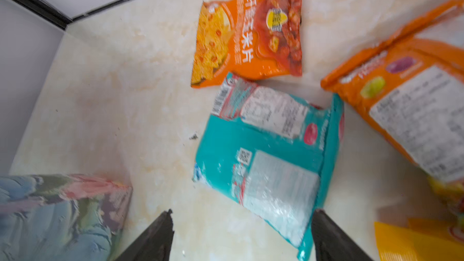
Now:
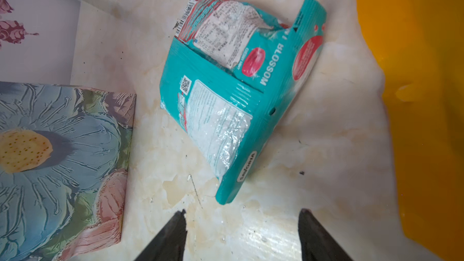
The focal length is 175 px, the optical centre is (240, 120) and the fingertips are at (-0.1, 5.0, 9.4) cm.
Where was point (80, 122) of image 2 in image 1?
[73, 249]
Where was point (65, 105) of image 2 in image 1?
[59, 229]
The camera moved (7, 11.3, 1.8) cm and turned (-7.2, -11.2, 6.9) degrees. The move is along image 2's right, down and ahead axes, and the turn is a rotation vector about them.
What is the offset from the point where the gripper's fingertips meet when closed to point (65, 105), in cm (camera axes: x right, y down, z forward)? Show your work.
In image 1: (59, 229)
Lens distortion: small
Corrected for the turn = (59, 229) rotated by (7.2, 11.2, -6.9) degrees = (137, 202)
Shift in y = 202 - 105 = 97 px
Pixels from centre = 202 - 120 = 82 px
Depth = (focal length * move down - pixels from centre * move ahead) / shift = (175 * 11.3 - 82 * 1.8) / 97 = (1977.5 - 147.6) / 97 = 1829.9 / 97 = 18.9 cm
Right of the camera = (x - centre x) * depth / focal length = (65 - 240) * 18.9 / 175 = -18.9 cm
Down from the camera = (y - centre y) * depth / focal length = (105 - 120) * 18.9 / 175 = -1.6 cm
From the fingertips = (right, down, depth) - fingertips = (-18.9, -1.6, 18.9) - (-0.1, 5.0, 9.4) = (-18.8, -6.6, 9.5) cm
Between the fingers? no
